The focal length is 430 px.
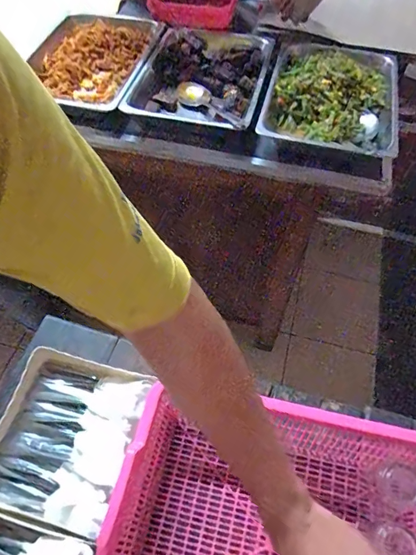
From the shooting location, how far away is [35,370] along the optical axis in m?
0.67

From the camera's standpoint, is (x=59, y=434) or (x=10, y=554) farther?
(x=59, y=434)

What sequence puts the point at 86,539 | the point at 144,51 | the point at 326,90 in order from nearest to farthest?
the point at 86,539 < the point at 326,90 < the point at 144,51

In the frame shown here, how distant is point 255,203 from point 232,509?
565 millimetres

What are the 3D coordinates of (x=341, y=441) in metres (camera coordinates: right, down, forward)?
(0.182, 0.224, 0.580)

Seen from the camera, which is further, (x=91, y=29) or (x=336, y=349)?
(x=336, y=349)

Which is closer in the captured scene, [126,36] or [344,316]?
[126,36]

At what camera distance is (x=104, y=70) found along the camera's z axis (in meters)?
1.04

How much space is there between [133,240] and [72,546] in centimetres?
40.3

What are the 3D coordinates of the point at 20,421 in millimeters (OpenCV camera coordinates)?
(-276, 212, 626)

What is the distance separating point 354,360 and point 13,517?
3.669ft

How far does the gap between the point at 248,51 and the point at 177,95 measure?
0.764 ft

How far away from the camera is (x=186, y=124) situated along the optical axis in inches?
33.23

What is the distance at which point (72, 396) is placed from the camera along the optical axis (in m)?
0.64

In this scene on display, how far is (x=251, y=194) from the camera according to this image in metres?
0.88

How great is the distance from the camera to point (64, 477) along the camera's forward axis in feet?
1.86

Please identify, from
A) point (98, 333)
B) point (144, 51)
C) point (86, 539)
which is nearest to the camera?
point (86, 539)

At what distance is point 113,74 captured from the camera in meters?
1.03

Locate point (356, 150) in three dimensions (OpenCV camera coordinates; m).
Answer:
(0.271, -0.231, 0.776)

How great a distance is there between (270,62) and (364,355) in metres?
0.93

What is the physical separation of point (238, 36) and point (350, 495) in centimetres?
100.6

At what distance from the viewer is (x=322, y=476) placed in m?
0.60

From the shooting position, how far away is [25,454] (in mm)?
598
